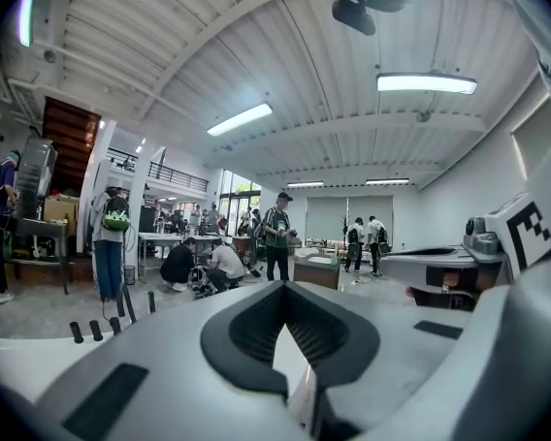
Q: Where in the image can you see the hall?
A: [277, 234]
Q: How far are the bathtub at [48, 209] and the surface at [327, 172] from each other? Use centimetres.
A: No bathtub in view, so I can't say.
Q: Pick the nearer of the surface at [224, 82] and the surface at [172, 289].
A: The surface at [224, 82].
Q: What is the distance between the camera and the surface at [201, 242]? Use centimetres.
A: 317 cm.
